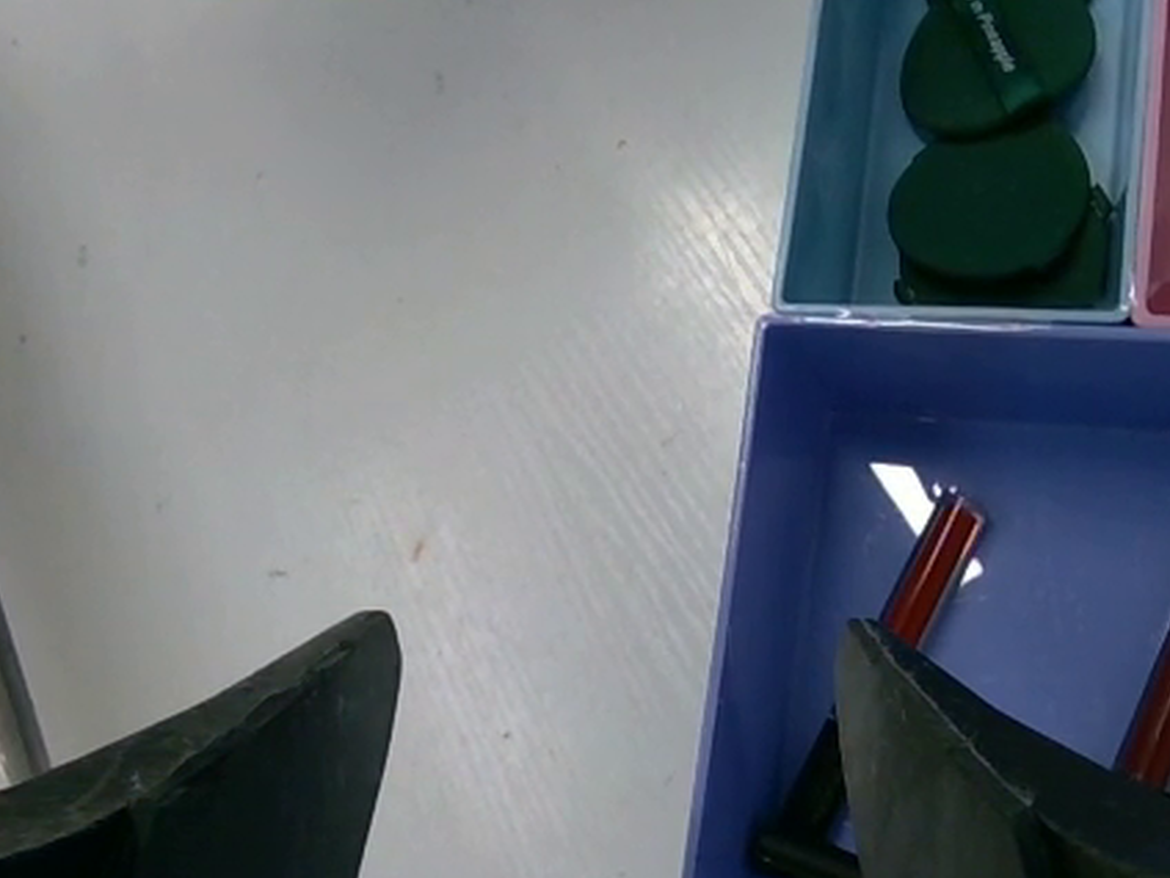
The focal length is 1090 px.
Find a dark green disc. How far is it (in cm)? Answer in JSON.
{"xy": [989, 208], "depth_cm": 28.1}
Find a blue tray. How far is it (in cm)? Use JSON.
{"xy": [1099, 440], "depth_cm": 27.5}
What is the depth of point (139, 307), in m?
0.400
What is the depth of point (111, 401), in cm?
39.5
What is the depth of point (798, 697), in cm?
28.4
